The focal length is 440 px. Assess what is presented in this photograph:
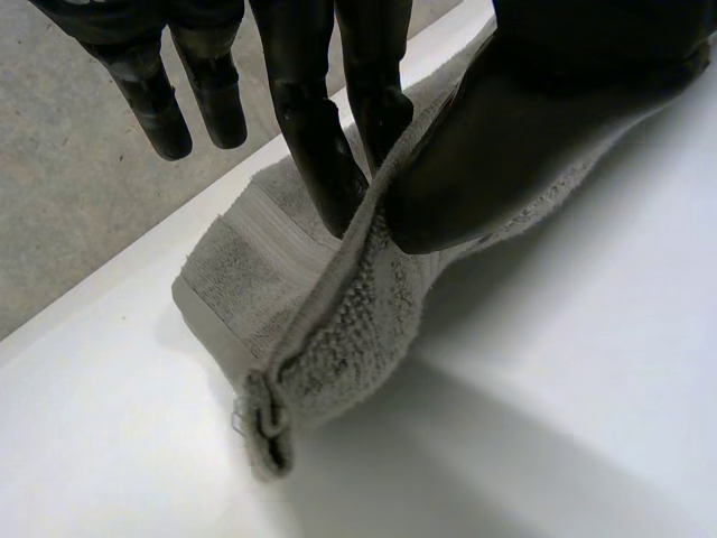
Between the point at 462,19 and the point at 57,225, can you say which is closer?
the point at 57,225

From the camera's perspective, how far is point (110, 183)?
0.602m

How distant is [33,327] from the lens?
0.548m

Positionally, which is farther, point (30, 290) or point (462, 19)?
point (462, 19)

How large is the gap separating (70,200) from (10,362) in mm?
222

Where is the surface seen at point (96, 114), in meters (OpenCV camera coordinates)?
(-0.346, -0.208, 0.575)

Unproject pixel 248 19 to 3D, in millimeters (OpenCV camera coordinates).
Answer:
(-166, -377, 649)

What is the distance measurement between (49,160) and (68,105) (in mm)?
74

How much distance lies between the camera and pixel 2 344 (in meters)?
0.557

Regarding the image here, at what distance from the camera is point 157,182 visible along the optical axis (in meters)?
0.633

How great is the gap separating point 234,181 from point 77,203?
208mm

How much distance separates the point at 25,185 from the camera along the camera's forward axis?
55.2 cm

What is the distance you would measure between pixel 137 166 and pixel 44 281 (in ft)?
0.653

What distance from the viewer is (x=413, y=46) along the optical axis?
74.7cm

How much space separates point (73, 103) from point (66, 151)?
6.2 centimetres

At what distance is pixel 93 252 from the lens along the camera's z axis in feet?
2.001

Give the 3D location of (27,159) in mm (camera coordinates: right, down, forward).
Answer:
(-416, -142, 546)

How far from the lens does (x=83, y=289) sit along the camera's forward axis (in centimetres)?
57.3

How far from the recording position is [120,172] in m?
0.605

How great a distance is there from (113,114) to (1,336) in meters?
0.328
